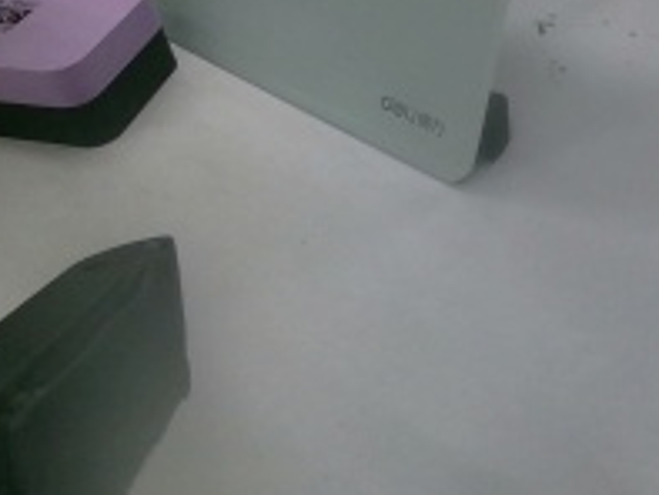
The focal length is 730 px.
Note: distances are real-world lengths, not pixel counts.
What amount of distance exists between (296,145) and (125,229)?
0.050m

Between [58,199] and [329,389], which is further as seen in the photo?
[58,199]

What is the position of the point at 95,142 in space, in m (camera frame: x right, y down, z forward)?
(-0.066, -0.031, 0.222)

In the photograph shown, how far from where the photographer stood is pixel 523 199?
180mm

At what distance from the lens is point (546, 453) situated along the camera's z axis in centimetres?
13.6

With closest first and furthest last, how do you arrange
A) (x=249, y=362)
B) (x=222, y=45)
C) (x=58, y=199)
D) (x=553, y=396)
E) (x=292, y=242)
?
(x=553, y=396) → (x=249, y=362) → (x=292, y=242) → (x=58, y=199) → (x=222, y=45)

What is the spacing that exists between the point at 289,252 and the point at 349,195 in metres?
0.023

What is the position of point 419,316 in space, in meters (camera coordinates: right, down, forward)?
(0.020, 0.015, 0.163)

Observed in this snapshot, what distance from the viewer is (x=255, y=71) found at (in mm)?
230

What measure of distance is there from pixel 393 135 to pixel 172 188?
61mm

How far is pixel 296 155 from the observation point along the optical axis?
206mm

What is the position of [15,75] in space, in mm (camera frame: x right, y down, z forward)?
(-84, -47, 210)

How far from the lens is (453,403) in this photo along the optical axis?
14.7 cm

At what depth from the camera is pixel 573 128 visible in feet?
0.641

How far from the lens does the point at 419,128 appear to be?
18.8 cm

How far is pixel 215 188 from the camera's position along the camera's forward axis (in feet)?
0.665

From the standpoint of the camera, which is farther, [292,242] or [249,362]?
[292,242]

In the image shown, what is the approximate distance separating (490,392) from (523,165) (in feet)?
0.226

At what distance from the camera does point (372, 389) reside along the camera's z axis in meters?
0.153

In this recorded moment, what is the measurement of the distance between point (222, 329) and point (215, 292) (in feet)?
0.038

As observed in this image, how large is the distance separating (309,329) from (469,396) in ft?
0.130

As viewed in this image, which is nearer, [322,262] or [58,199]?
[322,262]

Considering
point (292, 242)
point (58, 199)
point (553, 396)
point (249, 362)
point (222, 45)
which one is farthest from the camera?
point (222, 45)
